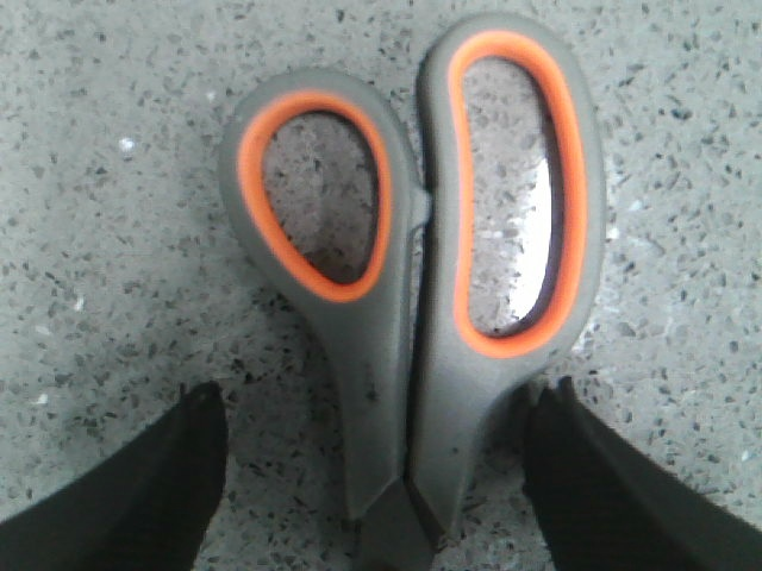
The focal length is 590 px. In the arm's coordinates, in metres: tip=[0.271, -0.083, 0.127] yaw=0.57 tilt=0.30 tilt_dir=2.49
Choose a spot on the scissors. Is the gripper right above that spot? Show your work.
Scissors: pixel (417, 405)
Where the gripper would land: (381, 423)
Offset right in the picture ≈ 0.007 m
Offset up in the picture ≈ 0.004 m
Picture right, in the arm's axes = (cos(yaw), sin(yaw)) = (cos(0.57), sin(0.57)) = (0.842, 0.540)
Picture up, in the arm's axes = (-sin(yaw), cos(yaw)) = (-0.540, 0.842)
Move = offset right · picture right + offset up · picture up = 0.007 · (0.842, 0.540) + 0.004 · (-0.540, 0.842) = (0.004, 0.007) m
Target = tip + move = (0.271, -0.083) + (0.004, 0.007) = (0.275, -0.076) m
Distance to move = √(0.004² + 0.007²) = 0.008 m
Lined up (within 0.02 m)? 0.008 < 0.02, so yes
